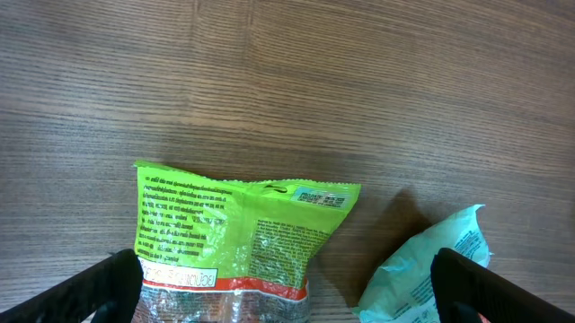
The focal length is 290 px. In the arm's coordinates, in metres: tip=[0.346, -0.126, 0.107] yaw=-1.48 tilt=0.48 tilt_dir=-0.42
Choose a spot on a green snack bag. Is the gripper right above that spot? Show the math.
Green snack bag: at (232, 234)
Spot straight below the gripper: (250, 210)
Gap right in the image ≈ -0.012 m
Gap up in the image ≈ -0.015 m
Image right, in the arm's axes = (cos(yaw), sin(yaw)) = (cos(-1.48), sin(-1.48)) = (0.091, -0.996)
Image up, in the arm's axes = (-sin(yaw), cos(yaw)) = (0.996, 0.091)
Move = gap right * image right + gap up * image up = -0.012 * (0.091, -0.996) + (-0.015) * (0.996, 0.091) = (-0.016, 0.011) m
Target = tip + move = (0.346, -0.126) + (-0.016, 0.011) = (0.330, -0.115) m
Distance to move = sqrt((-0.016)^2 + 0.011^2) = 0.019 m
Lined up (within 0.02 m)? 0.019 < 0.02, so yes
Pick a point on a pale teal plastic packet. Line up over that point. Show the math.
Pale teal plastic packet: at (398, 300)
Spot straight below the gripper: (250, 210)
Gap right in the image ≈ 0.108 m
Gap up in the image ≈ -0.072 m
Image right, in the arm's axes = (cos(yaw), sin(yaw)) = (cos(-1.48), sin(-1.48)) = (0.091, -0.996)
Image up, in the arm's axes = (-sin(yaw), cos(yaw)) = (0.996, 0.091)
Move = gap right * image right + gap up * image up = 0.108 * (0.091, -0.996) + (-0.072) * (0.996, 0.091) = (-0.062, -0.114) m
Target = tip + move = (0.346, -0.126) + (-0.062, -0.114) = (0.284, -0.240) m
Distance to move = sqrt((-0.062)^2 + (-0.114)^2) = 0.130 m
Lined up before moving (within 0.02 m)? 0.130 >= 0.02, so no
